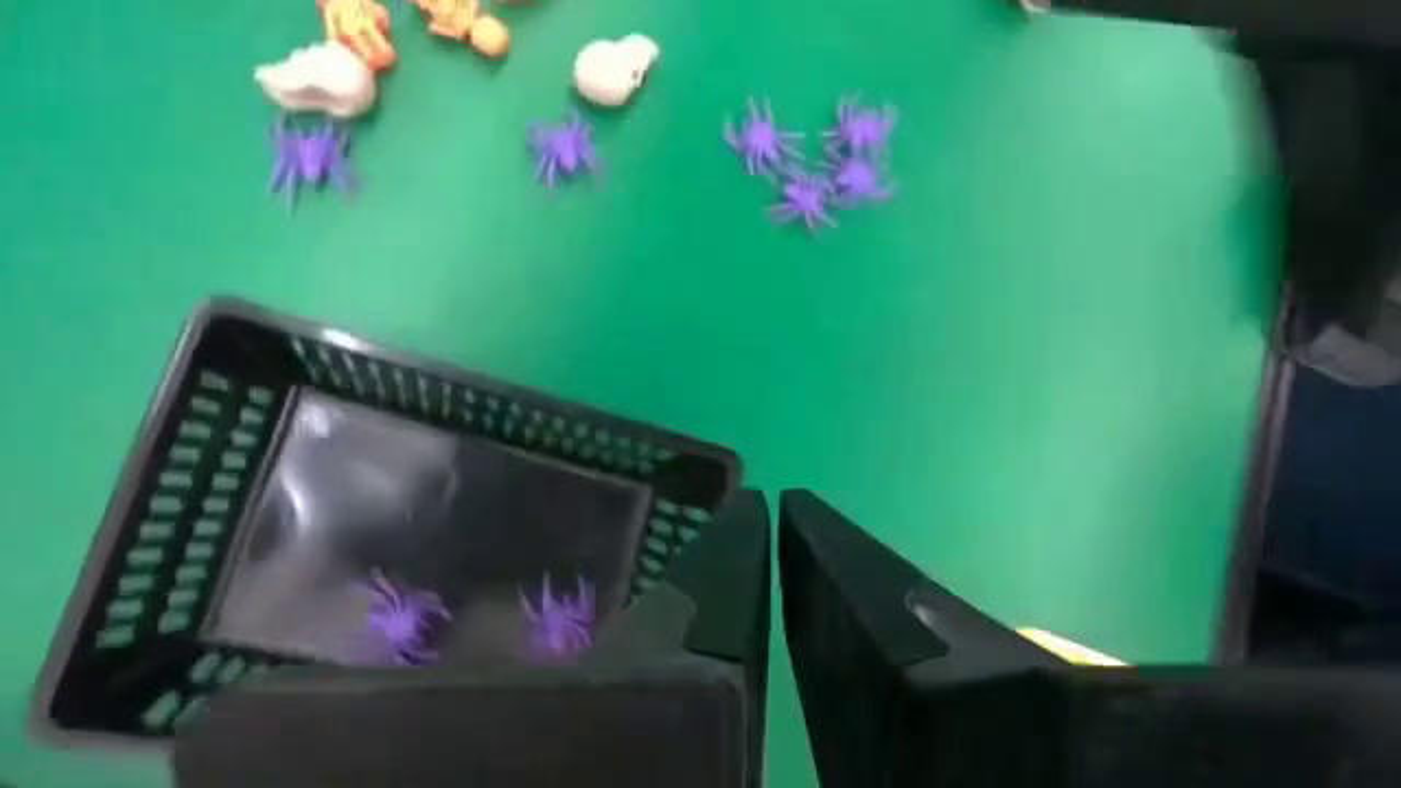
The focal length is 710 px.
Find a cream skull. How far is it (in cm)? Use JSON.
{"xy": [609, 64], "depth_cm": 26.0}
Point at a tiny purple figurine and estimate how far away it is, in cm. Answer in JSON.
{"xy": [561, 143], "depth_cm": 26.6}
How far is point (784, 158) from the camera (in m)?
0.29
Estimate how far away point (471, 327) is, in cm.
25.3
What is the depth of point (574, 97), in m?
0.27
